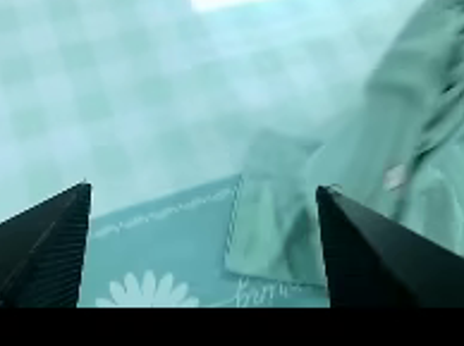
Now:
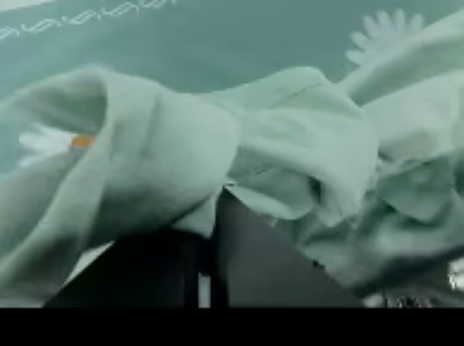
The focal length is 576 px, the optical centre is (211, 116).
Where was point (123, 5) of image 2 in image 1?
[167, 212]
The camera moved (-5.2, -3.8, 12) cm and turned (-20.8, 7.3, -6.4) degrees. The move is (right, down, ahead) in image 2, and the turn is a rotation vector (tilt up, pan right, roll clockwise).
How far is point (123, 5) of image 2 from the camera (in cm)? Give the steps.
In image 1: (167, 212)
Lens distortion: small
With the camera's turn undone = (167, 212) rotated by (20.8, -7.3, 6.4) degrees = (92, -10)
Disparity in x = 92 - 123 = -31 px
Pixels from centre = 92 - 211 = -119 px
Depth = (focal length * move right - pixels from centre * move ahead) / disparity = (576 * (-5.2) - (-119) * 12) / (-31) = (-2995.2 - (-1428)) / (-31) = -1567.2 / (-31) = 50.6 cm
